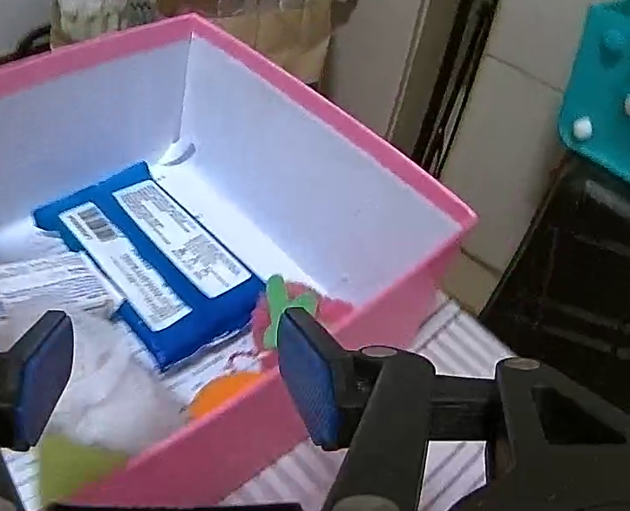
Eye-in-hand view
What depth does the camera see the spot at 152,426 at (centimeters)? 23.8 centimeters
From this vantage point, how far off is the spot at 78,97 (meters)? 0.328 meters
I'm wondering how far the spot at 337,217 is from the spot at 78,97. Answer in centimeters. 15.3 centimeters
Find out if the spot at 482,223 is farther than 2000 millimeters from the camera no
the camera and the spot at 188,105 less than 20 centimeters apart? no
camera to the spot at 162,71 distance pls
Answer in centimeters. 36.3 centimeters
